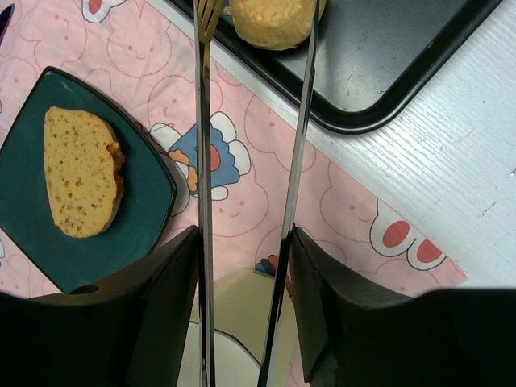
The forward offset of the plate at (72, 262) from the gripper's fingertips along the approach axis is 2.5 inches.
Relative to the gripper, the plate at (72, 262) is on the left.
